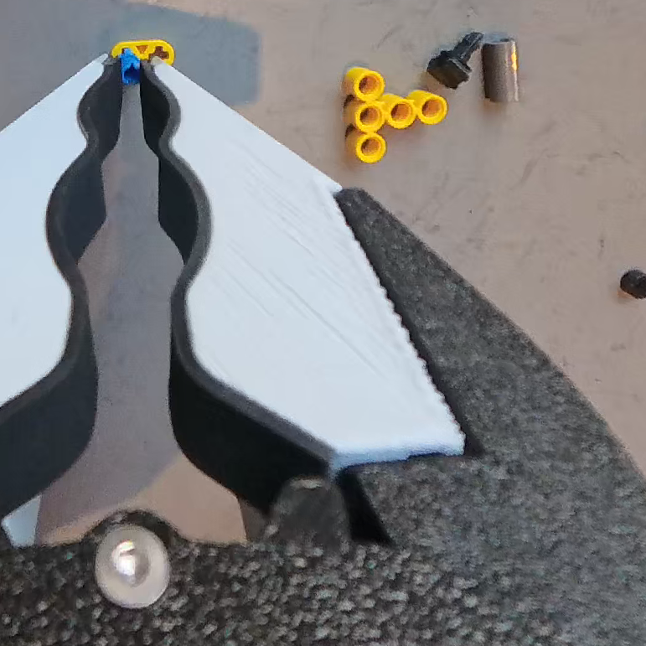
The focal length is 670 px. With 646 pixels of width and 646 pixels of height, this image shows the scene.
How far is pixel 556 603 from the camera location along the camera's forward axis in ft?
0.223

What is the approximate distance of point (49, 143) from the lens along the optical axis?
9.6 centimetres

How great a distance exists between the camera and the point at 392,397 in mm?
78

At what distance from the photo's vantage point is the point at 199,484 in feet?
0.716

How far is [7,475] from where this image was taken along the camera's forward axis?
68 mm

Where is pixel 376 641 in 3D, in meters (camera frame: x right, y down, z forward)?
(0.002, 0.021, 0.058)

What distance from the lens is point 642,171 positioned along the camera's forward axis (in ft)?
0.700

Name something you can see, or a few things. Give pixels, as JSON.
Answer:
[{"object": "short yellow beam", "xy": [143, 50]}]

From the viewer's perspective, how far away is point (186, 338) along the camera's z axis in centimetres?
7.7

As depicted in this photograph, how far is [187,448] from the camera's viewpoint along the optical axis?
0.083 m
